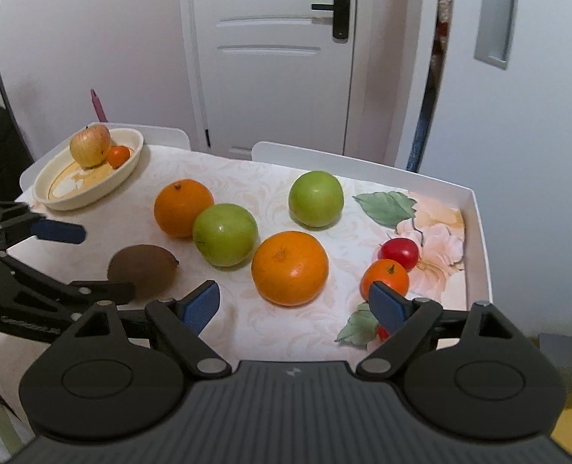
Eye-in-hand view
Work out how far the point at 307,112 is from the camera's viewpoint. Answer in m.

1.163 metres from the camera.

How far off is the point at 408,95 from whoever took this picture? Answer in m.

Depth: 0.306 metres.

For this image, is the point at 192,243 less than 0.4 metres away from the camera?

Yes

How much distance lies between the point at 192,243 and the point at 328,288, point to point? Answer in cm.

Straight line: 13.5 centimetres.

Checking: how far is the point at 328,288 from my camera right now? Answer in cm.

That's 22.7 centimetres.

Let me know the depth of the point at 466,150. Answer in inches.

Looks like 11.8 inches.

